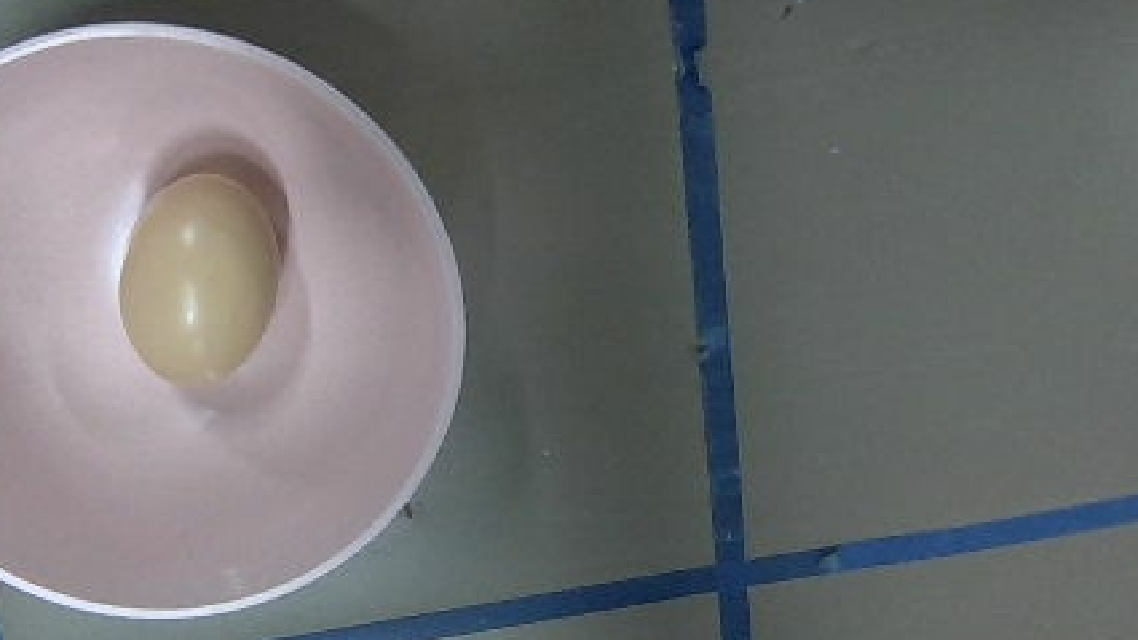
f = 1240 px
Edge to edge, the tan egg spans 39mm.
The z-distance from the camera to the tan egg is 313mm.
